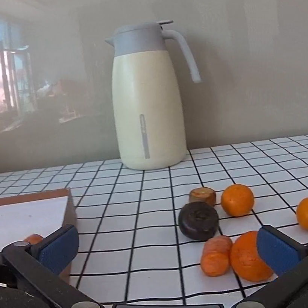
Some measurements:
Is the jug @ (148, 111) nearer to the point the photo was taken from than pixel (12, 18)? yes
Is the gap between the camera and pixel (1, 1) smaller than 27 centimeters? no
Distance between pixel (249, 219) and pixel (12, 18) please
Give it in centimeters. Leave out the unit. 69
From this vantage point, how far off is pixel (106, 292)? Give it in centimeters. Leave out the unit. 22
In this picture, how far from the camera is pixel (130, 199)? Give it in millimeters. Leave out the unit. 408
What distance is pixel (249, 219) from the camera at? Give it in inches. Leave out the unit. 12
